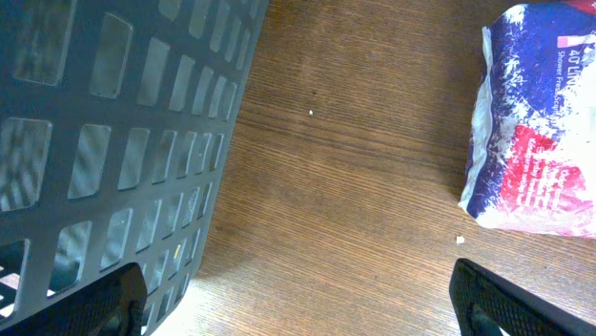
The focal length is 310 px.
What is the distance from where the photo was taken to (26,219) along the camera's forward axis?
92 millimetres

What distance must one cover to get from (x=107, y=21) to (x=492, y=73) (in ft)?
0.677

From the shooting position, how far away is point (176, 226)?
19.4 centimetres

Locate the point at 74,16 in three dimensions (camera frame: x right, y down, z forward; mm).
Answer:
(-65, -44, 89)

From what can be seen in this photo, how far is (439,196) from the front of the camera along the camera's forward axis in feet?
0.783

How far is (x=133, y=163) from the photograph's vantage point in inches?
5.31

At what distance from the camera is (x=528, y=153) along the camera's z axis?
17.1 cm

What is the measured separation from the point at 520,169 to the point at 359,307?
0.161 m

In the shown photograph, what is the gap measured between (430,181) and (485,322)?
0.173 metres

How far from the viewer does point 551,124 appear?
167 millimetres

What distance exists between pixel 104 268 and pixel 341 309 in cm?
19.0

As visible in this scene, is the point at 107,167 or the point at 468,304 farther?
the point at 107,167

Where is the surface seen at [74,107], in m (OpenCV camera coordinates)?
(-0.071, -0.019, 0.098)

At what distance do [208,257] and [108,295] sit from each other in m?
0.217

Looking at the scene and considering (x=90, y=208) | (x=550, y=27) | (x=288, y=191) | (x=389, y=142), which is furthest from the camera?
(x=288, y=191)

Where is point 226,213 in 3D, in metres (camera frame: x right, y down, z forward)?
(-0.065, 0.041, 0.281)

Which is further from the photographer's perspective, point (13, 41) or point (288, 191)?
point (288, 191)

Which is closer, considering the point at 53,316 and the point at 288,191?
the point at 53,316

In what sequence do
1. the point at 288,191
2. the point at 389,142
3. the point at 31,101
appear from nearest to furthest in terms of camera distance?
1. the point at 31,101
2. the point at 389,142
3. the point at 288,191

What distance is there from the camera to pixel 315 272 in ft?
0.866

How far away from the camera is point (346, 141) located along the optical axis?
0.254 m

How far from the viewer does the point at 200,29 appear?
6.17 inches

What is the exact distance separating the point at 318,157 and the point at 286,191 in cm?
4.1
